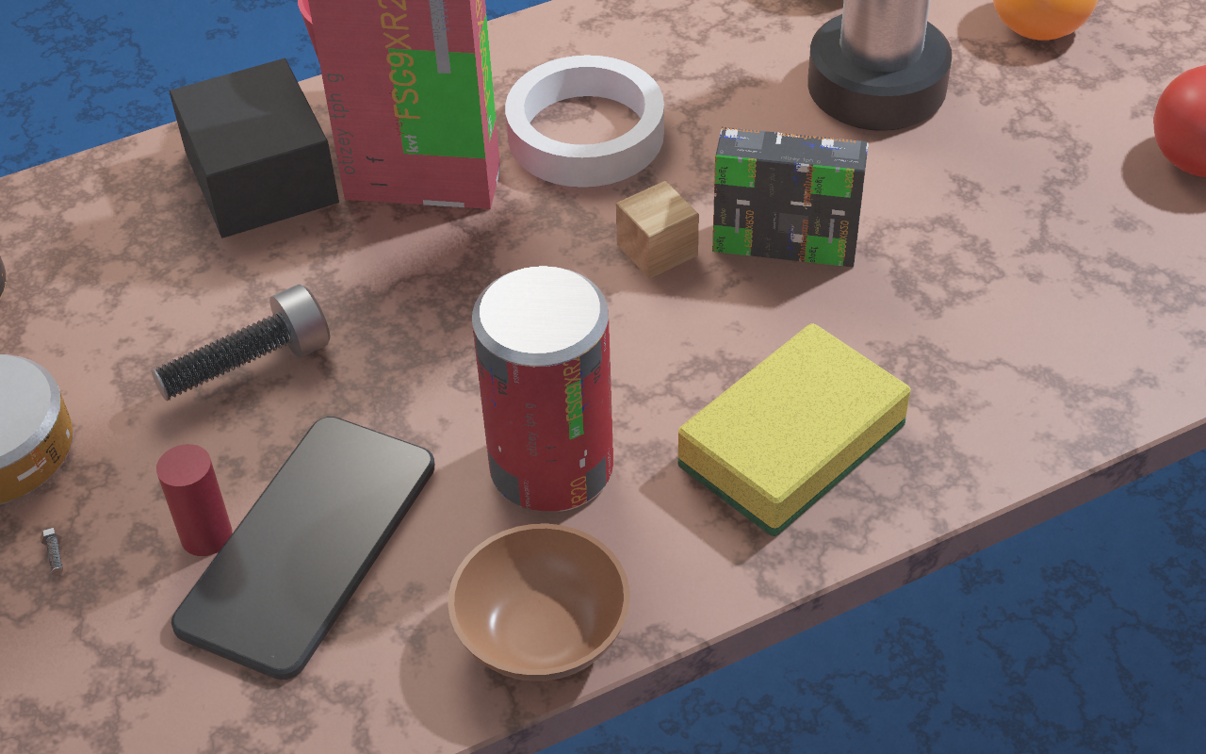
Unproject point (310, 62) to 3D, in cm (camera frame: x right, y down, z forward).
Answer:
(-35.9, -38.6, 213.8)

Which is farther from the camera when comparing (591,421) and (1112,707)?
(1112,707)

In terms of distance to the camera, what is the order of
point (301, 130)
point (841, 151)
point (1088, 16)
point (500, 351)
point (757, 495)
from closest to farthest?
point (500, 351), point (757, 495), point (841, 151), point (301, 130), point (1088, 16)

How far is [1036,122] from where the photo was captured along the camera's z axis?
1104mm

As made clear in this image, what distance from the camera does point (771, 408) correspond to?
35.87 inches

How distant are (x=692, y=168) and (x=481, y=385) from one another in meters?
0.29

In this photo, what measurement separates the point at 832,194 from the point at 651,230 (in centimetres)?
10.4

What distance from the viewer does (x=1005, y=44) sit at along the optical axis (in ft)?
3.80

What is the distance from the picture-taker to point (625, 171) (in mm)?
1073

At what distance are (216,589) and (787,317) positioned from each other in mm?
354

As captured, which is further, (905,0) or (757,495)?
(905,0)

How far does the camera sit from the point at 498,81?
45.07 inches

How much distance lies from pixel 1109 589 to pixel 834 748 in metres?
0.31

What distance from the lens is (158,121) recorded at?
2.07 metres

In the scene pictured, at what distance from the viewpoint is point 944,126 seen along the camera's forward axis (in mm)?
1104

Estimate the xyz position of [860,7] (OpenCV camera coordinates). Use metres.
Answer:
(0.157, -0.225, 1.059)

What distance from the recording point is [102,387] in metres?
0.97
